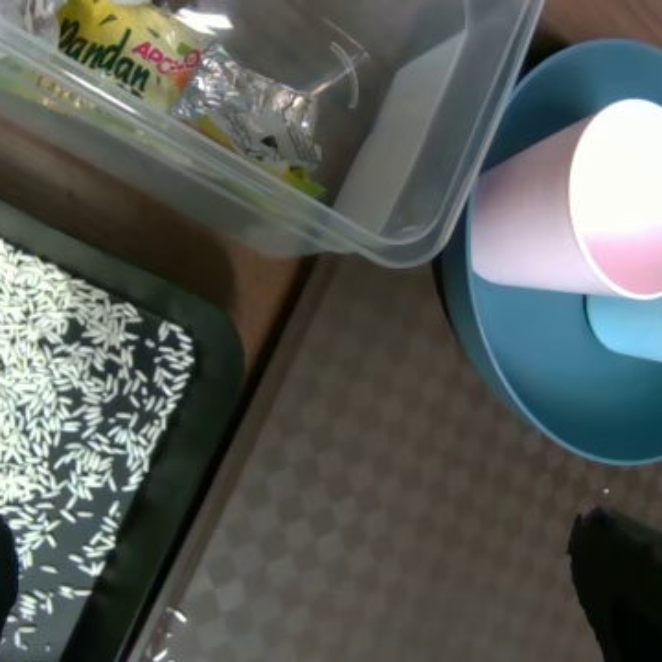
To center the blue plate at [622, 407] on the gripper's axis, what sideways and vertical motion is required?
7.0 inches to the right and 4.1 inches down.
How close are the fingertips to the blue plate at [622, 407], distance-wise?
11.3 inches.
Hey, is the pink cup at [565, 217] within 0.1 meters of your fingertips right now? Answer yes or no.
No.
